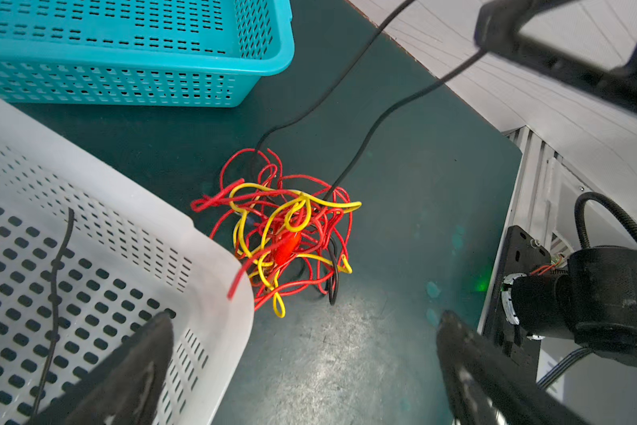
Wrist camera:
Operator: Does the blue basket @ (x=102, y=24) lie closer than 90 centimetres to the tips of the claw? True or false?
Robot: true
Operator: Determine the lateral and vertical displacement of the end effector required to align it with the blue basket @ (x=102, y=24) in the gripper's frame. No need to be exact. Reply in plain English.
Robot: Go 23 centimetres to the left and 10 centimetres up.
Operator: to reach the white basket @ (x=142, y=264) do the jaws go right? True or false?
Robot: false
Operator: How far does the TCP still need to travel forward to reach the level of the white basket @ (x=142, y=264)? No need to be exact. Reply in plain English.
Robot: 10 centimetres more.
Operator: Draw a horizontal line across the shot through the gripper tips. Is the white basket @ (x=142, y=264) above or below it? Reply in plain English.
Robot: The white basket @ (x=142, y=264) appears above the gripper tips in the shot.
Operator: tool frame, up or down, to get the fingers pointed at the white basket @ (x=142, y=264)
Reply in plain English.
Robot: You'd move down.
